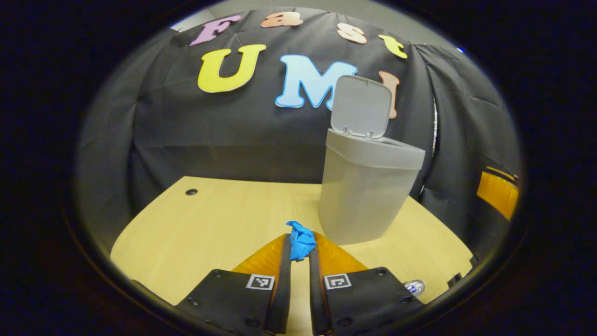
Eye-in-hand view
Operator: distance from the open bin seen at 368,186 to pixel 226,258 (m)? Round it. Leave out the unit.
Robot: 0.37
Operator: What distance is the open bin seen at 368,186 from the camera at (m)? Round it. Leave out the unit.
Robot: 0.28
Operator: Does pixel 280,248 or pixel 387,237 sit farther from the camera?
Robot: pixel 387,237
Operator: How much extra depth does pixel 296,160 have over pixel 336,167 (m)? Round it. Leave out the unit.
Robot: 0.37
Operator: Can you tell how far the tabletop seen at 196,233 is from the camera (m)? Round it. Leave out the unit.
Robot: 0.33
